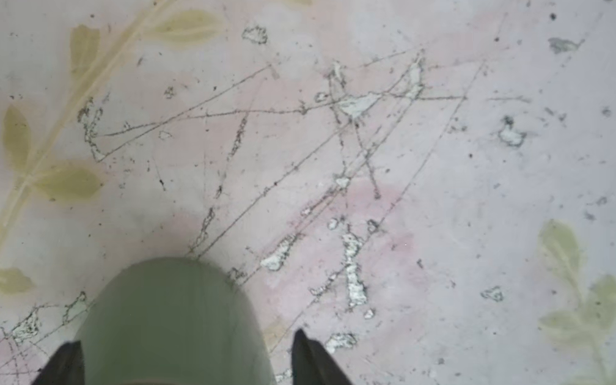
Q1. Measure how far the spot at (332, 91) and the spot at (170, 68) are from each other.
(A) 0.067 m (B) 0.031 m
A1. (A)

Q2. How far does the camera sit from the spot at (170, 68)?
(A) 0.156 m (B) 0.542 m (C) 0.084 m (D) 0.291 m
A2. (A)

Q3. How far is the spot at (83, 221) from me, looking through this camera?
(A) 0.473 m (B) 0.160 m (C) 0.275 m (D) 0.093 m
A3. (B)

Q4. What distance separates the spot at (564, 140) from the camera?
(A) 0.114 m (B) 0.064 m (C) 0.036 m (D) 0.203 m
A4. (D)

